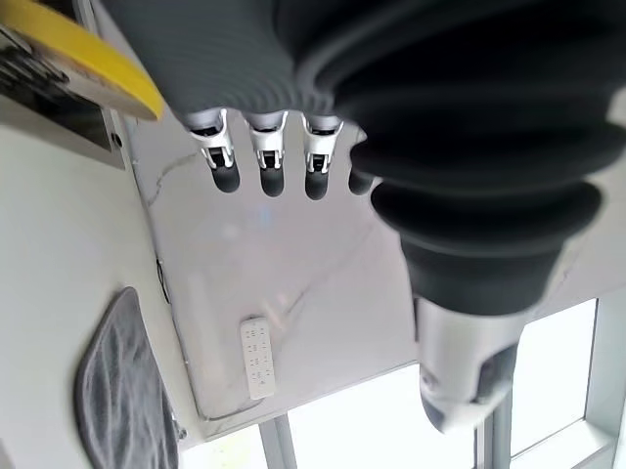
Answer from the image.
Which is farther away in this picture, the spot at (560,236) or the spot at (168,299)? the spot at (168,299)
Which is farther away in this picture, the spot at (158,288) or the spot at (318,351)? the spot at (318,351)
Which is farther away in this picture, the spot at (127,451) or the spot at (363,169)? the spot at (127,451)
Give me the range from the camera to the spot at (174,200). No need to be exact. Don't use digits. six hundred ninety-eight millimetres
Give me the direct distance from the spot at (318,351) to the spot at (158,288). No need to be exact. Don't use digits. four hundred sixty-eight millimetres
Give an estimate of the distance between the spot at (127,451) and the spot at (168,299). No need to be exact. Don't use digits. four hundred forty-one millimetres
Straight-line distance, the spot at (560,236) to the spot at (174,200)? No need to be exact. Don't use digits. seven hundred fifty-two millimetres
